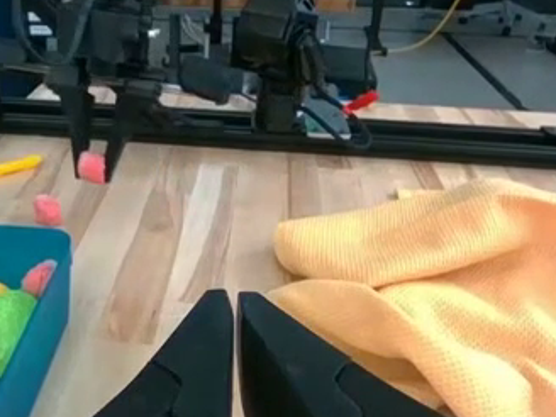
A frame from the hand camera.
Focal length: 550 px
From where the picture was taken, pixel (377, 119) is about 72.8 centimeters away.
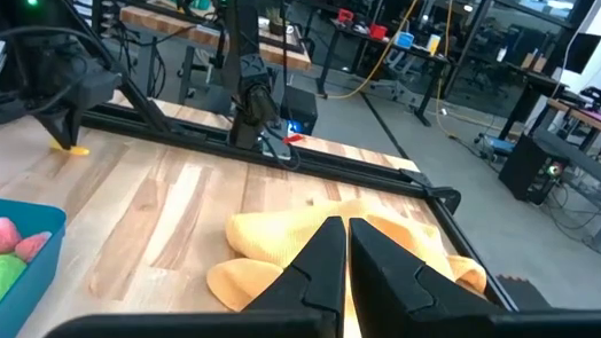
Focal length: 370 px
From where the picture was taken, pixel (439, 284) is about 6.6 centimeters away.
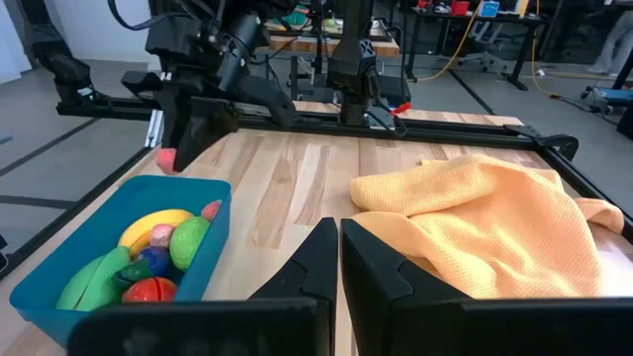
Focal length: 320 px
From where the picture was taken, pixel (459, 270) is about 32.3 centimeters away.
